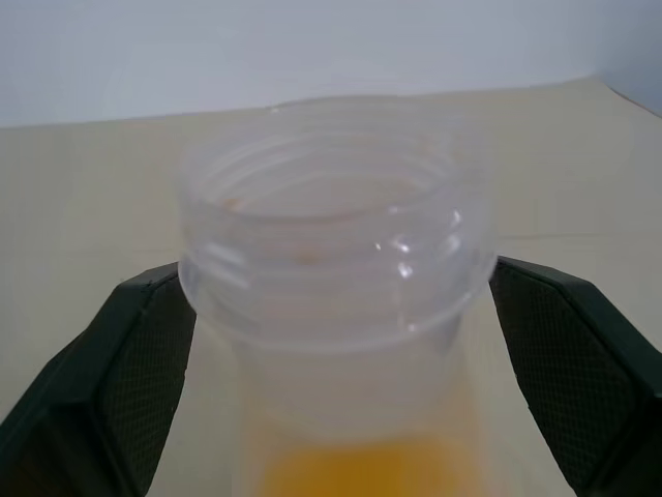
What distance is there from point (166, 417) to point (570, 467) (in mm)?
72

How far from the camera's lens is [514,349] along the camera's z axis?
85 millimetres

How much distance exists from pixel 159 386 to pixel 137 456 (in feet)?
0.038

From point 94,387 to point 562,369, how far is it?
0.075 m

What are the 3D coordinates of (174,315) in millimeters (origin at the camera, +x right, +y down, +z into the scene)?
(-30, 13, 80)

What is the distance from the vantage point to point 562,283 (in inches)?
2.93

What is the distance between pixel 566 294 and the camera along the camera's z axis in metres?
0.072

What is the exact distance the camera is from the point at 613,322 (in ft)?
0.214

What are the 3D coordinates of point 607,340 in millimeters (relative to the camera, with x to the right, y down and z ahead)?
(44, 14, 62)

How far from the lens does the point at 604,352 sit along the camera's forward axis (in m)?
0.062

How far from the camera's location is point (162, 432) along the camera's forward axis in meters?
0.073

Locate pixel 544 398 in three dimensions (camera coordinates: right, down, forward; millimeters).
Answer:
(41, 28, 75)

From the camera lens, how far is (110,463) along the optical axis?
0.060m

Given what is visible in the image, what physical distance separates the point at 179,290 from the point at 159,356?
1.5 cm

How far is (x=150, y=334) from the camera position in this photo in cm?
7.0

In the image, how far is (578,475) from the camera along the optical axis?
0.218 feet

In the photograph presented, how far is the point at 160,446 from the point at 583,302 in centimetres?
7.8
